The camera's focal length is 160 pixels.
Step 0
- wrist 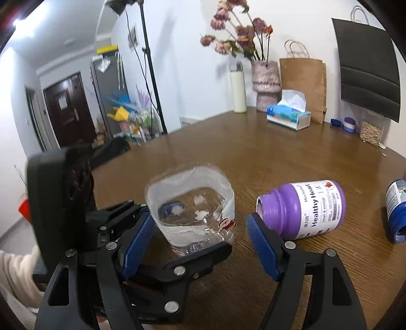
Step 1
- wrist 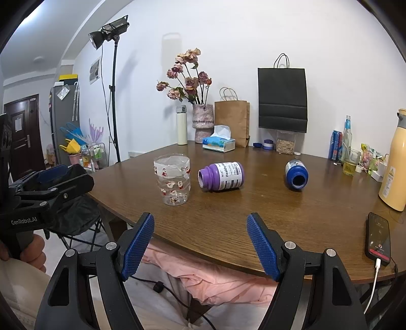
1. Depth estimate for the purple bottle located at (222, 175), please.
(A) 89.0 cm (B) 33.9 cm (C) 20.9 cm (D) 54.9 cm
B
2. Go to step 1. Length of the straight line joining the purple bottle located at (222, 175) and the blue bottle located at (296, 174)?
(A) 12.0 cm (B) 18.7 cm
B
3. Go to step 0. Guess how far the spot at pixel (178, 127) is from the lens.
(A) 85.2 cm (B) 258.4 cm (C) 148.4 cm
C
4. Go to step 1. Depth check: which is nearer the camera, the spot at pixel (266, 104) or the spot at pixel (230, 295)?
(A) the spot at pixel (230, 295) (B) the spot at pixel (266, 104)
A
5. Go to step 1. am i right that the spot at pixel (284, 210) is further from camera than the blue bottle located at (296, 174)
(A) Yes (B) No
B
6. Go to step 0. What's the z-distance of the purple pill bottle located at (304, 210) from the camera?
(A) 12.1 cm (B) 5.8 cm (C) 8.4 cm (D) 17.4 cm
A
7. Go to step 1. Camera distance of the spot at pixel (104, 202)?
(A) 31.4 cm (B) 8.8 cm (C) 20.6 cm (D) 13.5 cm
A
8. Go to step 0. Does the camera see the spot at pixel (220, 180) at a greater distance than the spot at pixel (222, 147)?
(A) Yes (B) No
B
